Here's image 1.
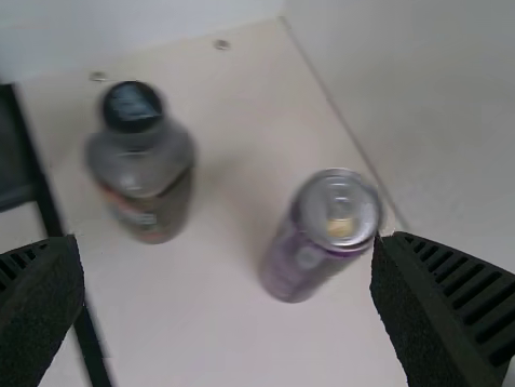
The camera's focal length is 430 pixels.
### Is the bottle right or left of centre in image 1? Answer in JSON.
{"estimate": "left"}

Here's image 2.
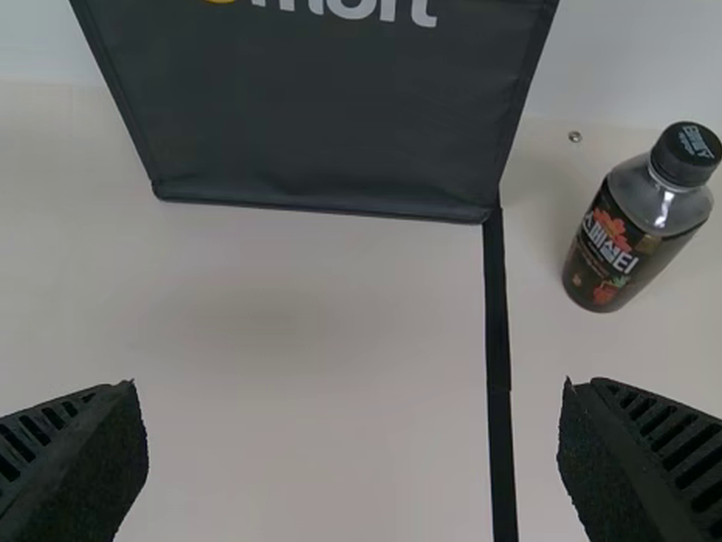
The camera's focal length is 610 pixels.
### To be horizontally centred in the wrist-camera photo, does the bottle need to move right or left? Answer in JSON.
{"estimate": "left"}

